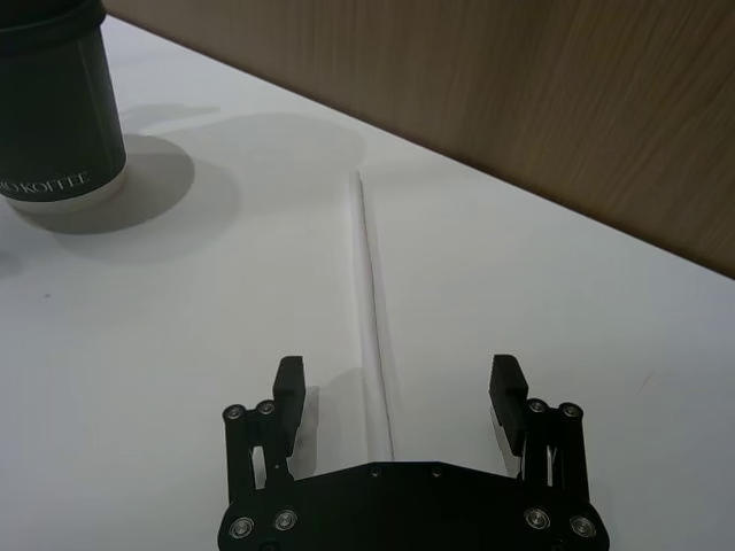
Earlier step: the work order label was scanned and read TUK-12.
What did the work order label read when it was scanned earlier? The work order label read TUK-12.
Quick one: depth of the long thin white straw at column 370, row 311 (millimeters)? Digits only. 208
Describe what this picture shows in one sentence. A black two-fingered gripper is open over a white surface with a long thin white stick-like object lying between its fingers, a dark paper cup at the upper left and a wood-grain panel behind.
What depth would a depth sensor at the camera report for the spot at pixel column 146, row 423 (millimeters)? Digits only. 167
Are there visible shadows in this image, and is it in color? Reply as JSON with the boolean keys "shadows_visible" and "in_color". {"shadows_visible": true, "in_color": true}
